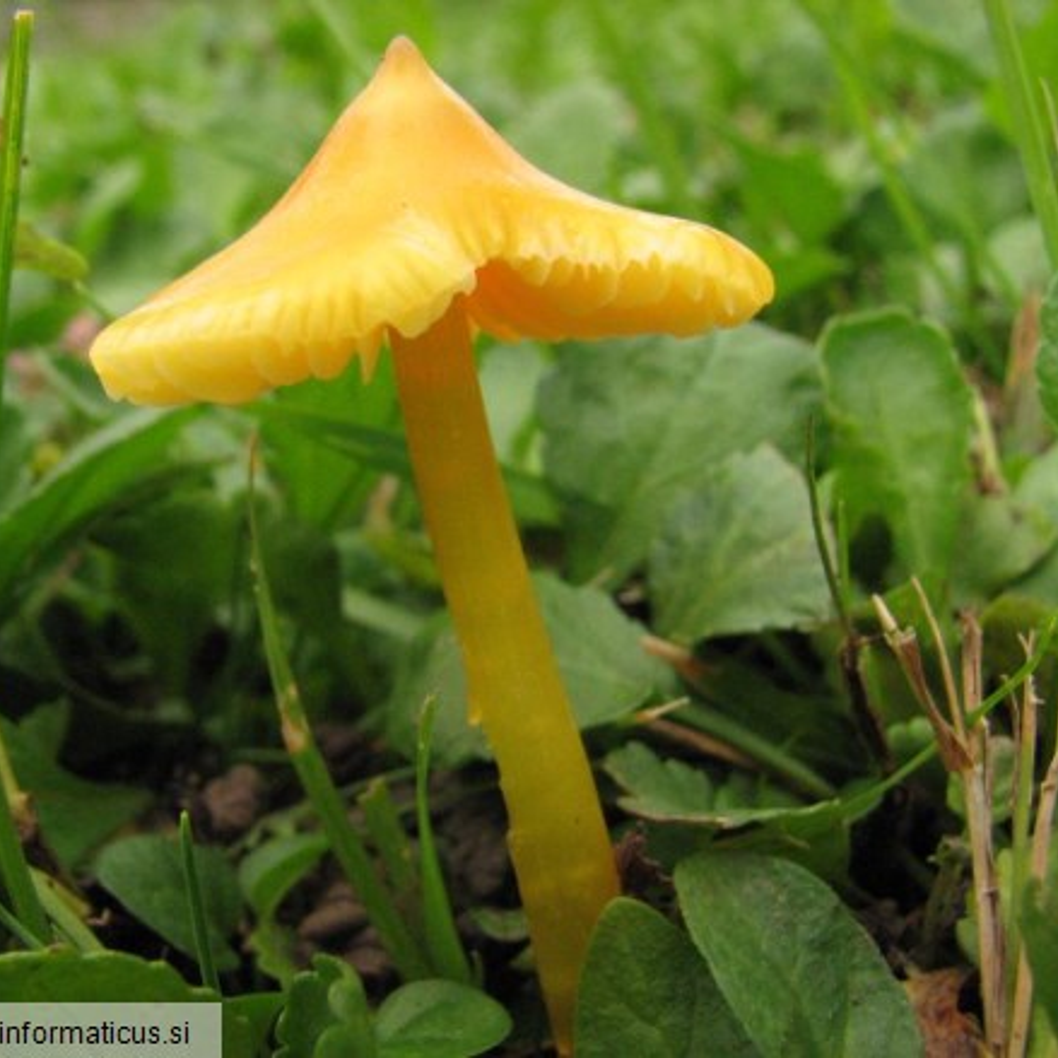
[request] At what distance from the camera does the green leaf @ [900, 435] appear?
A) 167 mm
B) 264 mm
C) 105 mm
[reply] A
[request] Longest side of the mushroom cap — how long?
A) 37 mm
B) 18 mm
C) 158 mm
D) 76 mm
[reply] A
[request] Does the green leaf @ [900, 435] measure less than 20 mm from side to side?
A) Yes
B) No
[reply] A
[request] Work out how far the green leaf @ [900, 435] is from the mushroom cap @ [415, 259].
A) 34 mm
B) 53 mm
[reply] B
[request] Report the depth value at the mushroom cap.
A) 127 mm
B) 240 mm
[reply] A
